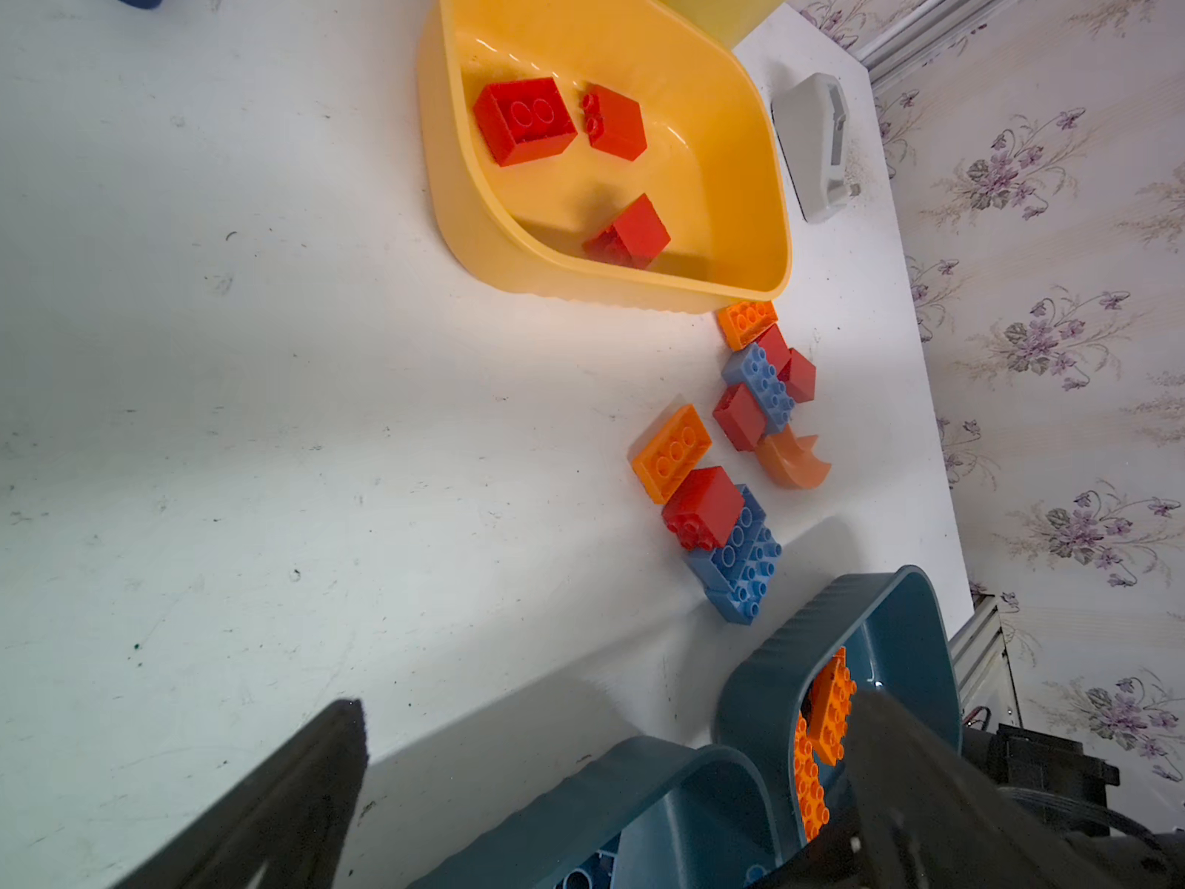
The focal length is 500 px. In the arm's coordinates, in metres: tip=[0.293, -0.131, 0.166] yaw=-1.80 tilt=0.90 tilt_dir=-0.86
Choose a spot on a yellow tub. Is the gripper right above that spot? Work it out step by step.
Yellow tub: pixel (712, 168)
Spot straight below the gripper: (392, 635)
Error right in the picture ≈ 0.203 m
Error up in the picture ≈ 0.304 m
Picture right, in the arm's axes = (cos(yaw), sin(yaw)) = (cos(-1.80), sin(-1.80)) = (-0.227, -0.974)
Picture up, in the arm's axes = (-sin(yaw), cos(yaw)) = (0.974, -0.227)
Move = error right × picture right + error up × picture up = 0.203 × (-0.227, -0.974) + 0.304 × (0.974, -0.227) = (0.250, -0.267) m
Target = tip + move = (0.293, -0.131) + (0.250, -0.267) = (0.543, -0.398) m
Distance to move = √(0.250² + (-0.267)²) = 0.366 m
Lined up (within 0.02 m)? 0.366 ≥ 0.02, so no
